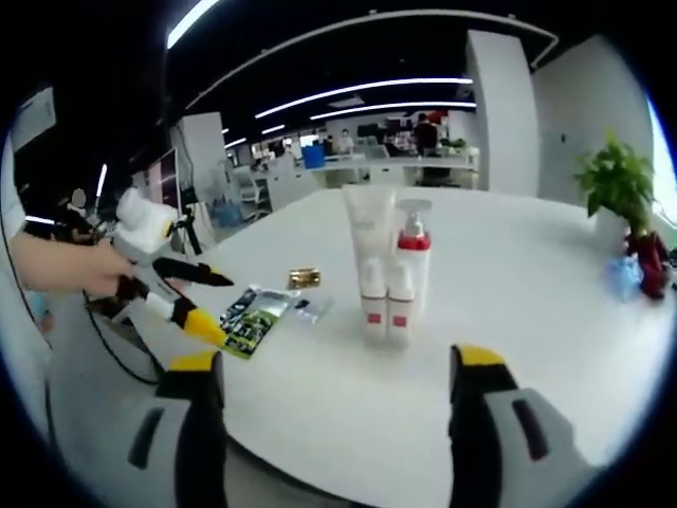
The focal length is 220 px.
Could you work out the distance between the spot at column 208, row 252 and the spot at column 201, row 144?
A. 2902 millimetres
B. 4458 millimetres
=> B
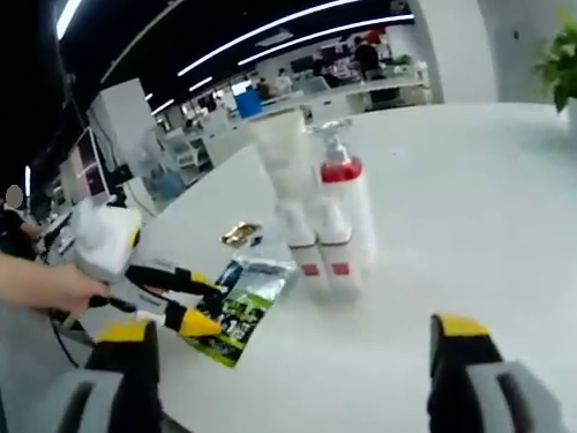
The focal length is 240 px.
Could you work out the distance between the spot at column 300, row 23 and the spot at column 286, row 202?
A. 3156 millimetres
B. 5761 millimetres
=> B
